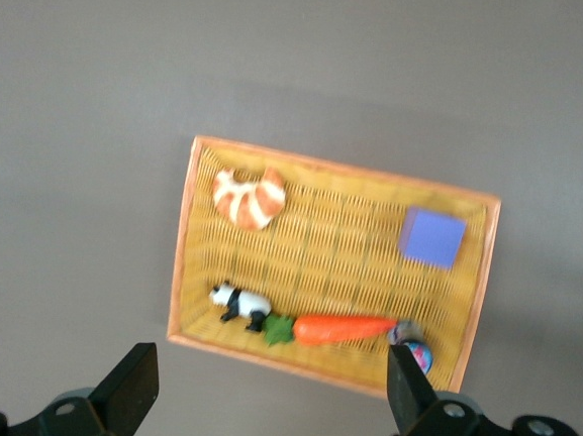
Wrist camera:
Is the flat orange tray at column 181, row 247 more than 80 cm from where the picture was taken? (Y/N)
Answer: N
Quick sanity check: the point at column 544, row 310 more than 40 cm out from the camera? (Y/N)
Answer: Y
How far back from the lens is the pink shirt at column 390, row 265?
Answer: I can't spot any pink shirt.
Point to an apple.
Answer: I can't answer that: there isn't an apple in the photo.
